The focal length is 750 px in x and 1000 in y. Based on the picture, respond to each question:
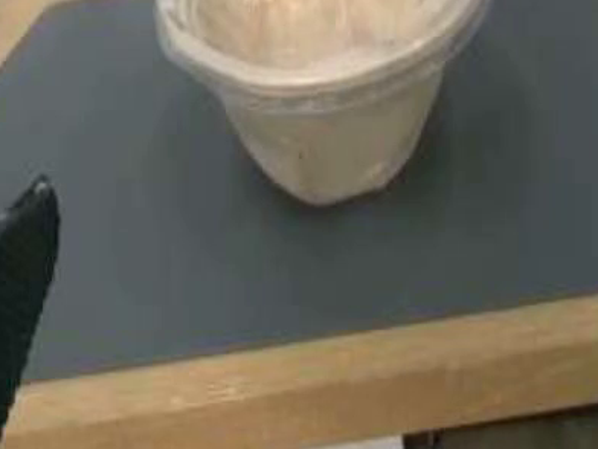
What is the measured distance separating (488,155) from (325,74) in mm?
107

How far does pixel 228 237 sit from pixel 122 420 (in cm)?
8.7

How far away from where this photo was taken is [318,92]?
0.247 metres

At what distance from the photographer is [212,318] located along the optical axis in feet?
0.873

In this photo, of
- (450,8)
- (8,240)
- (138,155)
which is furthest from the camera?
(138,155)

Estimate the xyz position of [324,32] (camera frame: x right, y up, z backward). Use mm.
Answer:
(13, 78, -395)

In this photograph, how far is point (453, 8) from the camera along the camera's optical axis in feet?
0.901

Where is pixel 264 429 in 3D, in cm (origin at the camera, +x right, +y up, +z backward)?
(-1.1, -4.7, -23.3)

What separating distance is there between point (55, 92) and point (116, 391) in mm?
255

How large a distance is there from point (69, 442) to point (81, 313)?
0.176 ft

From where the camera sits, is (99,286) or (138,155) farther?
(138,155)

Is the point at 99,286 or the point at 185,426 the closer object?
the point at 185,426

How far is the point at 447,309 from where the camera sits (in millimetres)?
248

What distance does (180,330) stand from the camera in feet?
0.862

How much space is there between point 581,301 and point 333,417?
3.30 inches

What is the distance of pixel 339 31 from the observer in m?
0.393

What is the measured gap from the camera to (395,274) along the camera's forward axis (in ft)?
0.877

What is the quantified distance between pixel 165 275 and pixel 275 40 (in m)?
0.137

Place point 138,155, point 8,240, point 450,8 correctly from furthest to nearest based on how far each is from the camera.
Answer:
1. point 138,155
2. point 450,8
3. point 8,240

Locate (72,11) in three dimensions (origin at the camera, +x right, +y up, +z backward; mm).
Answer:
(-184, 129, -586)

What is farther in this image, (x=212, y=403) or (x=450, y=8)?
(x=450, y=8)

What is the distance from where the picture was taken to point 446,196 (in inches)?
11.92

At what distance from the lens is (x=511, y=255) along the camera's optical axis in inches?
10.52
